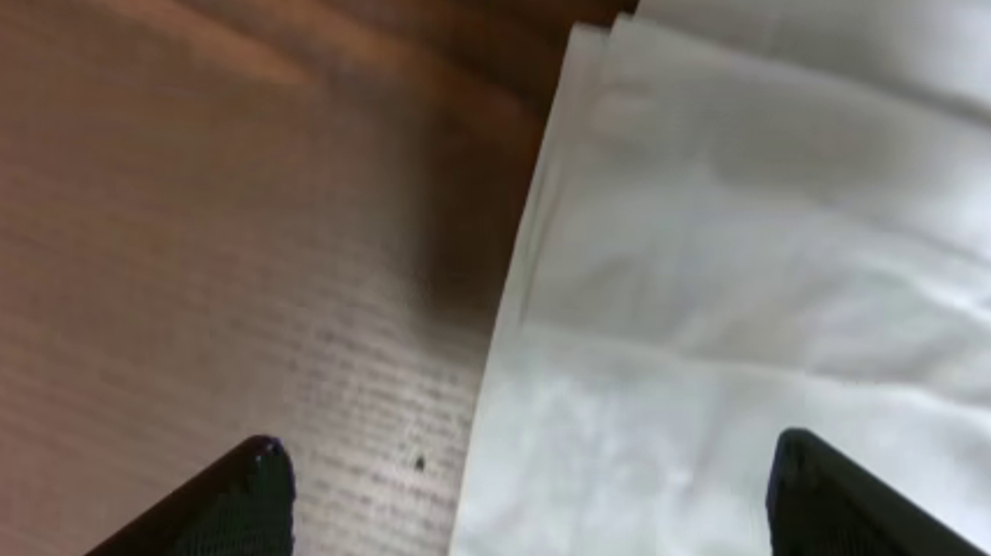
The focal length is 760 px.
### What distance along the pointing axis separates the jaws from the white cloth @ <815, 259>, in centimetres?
5.7 centimetres from the fingertips.

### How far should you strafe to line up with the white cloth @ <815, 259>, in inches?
2.4 inches to the right, approximately.

